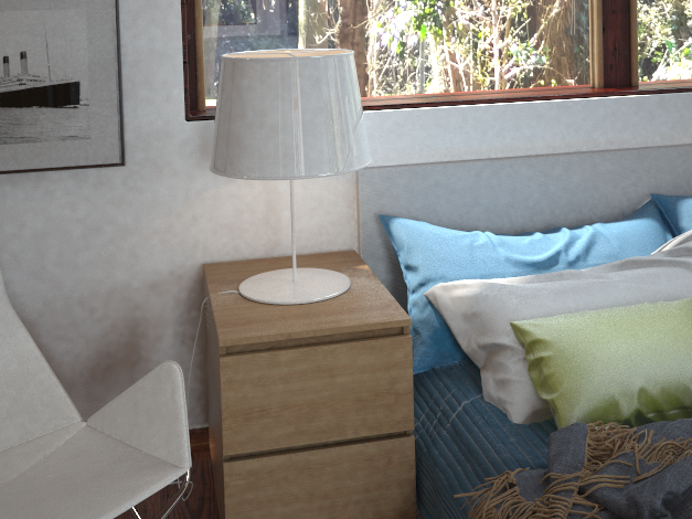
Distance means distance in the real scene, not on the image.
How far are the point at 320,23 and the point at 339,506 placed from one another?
4.28 ft

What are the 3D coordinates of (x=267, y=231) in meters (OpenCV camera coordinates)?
(-0.22, -0.08, 2.78)

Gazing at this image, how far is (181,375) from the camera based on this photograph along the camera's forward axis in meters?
2.13

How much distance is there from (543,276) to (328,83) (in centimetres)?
74

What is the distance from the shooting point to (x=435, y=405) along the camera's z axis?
2436mm

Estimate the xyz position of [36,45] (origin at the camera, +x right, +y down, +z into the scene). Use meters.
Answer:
(-0.81, -0.55, 2.48)

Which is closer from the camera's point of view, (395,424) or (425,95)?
(395,424)

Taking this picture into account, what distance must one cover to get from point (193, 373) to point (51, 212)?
60cm

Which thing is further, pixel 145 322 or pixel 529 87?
pixel 529 87

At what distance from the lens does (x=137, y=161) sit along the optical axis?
2.65 meters

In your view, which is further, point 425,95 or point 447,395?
point 425,95

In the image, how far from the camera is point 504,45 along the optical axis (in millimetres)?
2923

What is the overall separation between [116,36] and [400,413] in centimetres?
121

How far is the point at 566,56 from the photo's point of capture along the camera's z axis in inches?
117

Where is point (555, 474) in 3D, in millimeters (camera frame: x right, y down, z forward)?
(392, 388, 1923)

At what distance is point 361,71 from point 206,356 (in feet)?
2.99

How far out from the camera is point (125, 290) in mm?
2741

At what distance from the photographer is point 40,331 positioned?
2.72 metres

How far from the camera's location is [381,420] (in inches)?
90.0

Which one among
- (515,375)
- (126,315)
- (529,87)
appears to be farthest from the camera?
(529,87)

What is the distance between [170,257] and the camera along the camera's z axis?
2741 millimetres

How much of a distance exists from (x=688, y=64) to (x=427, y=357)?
1.36 meters

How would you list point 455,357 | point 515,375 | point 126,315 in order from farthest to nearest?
point 126,315, point 455,357, point 515,375
